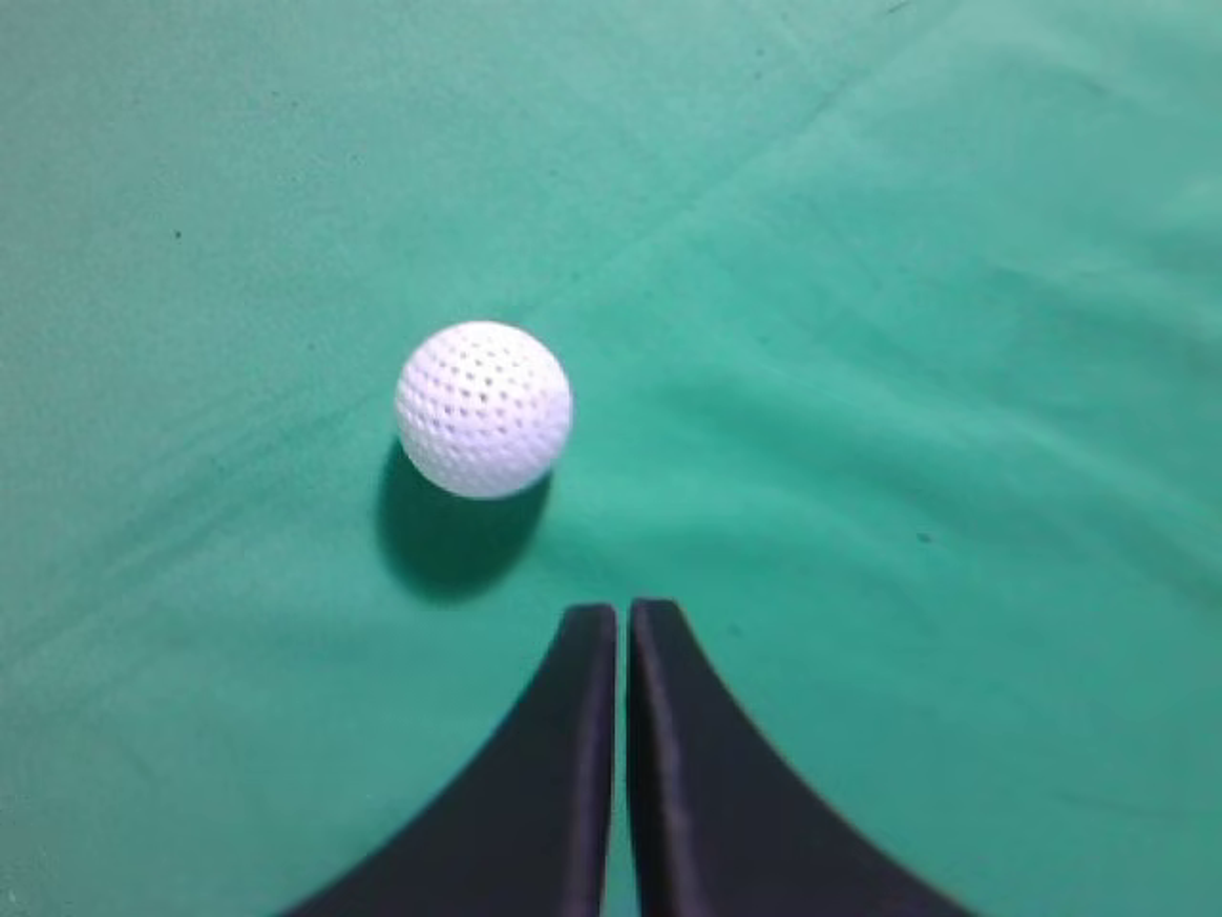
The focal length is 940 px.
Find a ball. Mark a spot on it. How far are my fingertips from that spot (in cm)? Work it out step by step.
Where the fingertips would meet: pixel (629, 674), depth ≈ 12.0 cm
Ball: pixel (482, 396), depth ≈ 20.0 cm
Forward = object depth - fingertip depth = 20.0 - 12.0 = 8.0 cm
Right of the fingertips ≈ -3.0 cm
Down from the fingertips ≈ -3.8 cm
Distance = √(forward² + right² + down²) = √(8.0² + (-3.0)² + (-3.8)²) = 9.4 cm
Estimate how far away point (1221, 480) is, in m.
0.246
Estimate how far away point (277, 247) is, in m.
0.244
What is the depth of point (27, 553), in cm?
23.2
